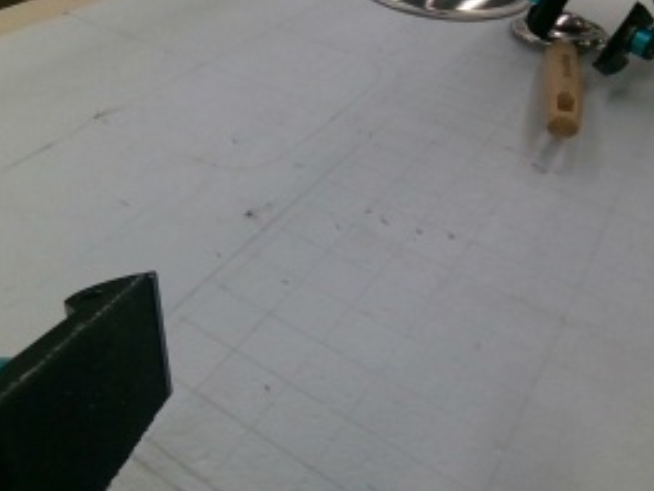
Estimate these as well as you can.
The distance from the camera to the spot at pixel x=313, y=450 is 16cm.
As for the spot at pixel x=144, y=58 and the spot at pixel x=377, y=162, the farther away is the spot at pixel x=144, y=58.
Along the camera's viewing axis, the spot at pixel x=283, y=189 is 25cm out.
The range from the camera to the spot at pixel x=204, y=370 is 18cm.
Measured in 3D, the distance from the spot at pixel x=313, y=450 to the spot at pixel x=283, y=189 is 13cm.
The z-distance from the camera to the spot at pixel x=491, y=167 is 27cm.
